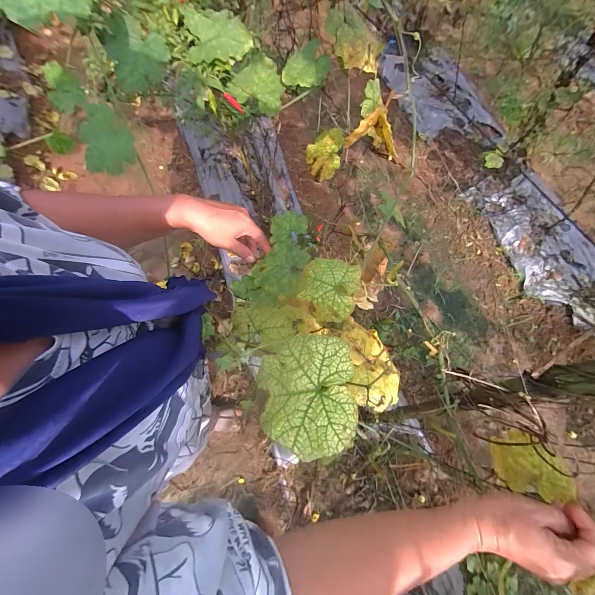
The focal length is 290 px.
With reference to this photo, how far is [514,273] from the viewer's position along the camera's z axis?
1535mm

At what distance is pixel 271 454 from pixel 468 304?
1237mm

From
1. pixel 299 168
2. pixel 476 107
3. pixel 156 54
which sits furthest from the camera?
pixel 476 107

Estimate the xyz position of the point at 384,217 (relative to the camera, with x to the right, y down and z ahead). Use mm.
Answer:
(521, -483, 1719)

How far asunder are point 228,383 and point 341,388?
3.580ft

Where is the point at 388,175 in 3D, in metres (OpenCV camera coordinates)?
(0.563, -0.756, 1.774)

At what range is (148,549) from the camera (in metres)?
0.218

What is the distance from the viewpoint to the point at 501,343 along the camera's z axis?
1.449 m

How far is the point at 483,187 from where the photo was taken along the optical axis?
1686mm

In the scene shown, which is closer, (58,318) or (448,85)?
(58,318)

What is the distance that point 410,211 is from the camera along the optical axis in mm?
1720

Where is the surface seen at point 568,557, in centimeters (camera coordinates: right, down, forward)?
(25.7, 24.7, 27.3)

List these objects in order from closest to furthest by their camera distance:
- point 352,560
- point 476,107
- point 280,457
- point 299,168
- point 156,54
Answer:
1. point 352,560
2. point 156,54
3. point 280,457
4. point 299,168
5. point 476,107

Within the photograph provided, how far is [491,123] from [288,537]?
244.3cm

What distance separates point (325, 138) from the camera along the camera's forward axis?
58.7 centimetres

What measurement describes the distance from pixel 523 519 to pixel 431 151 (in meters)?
2.038

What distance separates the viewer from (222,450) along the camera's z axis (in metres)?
1.214

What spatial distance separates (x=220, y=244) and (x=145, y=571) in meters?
0.357

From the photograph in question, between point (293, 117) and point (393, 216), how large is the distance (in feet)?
3.087

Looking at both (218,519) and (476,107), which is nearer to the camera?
(218,519)

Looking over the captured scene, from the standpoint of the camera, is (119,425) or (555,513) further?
(555,513)

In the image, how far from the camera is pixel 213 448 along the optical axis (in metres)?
1.214

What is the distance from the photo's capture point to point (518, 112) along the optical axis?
1.286m
